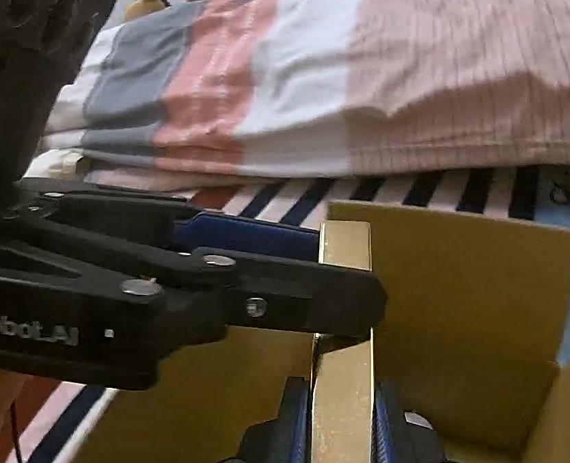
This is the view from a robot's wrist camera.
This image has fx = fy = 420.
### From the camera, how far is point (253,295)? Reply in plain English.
Somewhere near 9.1cm.

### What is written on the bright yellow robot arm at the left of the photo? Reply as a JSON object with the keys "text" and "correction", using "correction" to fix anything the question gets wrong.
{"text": "bot.AI (the start is cut off)", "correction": "The robot arm is black, not bright yellow."}

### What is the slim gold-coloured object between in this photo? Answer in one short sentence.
It is between the gripper's fingers.

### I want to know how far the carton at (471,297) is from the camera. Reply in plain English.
Estimated at 18.9cm.

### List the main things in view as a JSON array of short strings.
["black robot gripper", "slim gold-coloured object", "open cardboard box", "striped fabric"]

